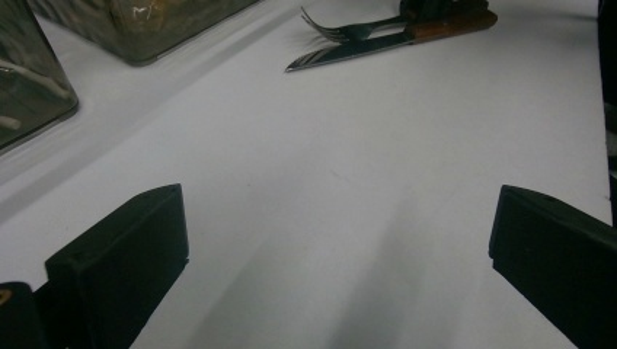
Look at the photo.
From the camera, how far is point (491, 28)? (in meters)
approx. 0.276 meters
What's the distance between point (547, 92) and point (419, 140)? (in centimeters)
approx. 12.6 centimeters
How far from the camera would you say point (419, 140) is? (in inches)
approx. 7.0 inches
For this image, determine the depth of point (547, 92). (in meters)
approx. 0.225 meters
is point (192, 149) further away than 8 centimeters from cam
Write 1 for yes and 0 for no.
1
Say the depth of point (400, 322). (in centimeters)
approx. 11.7 centimeters
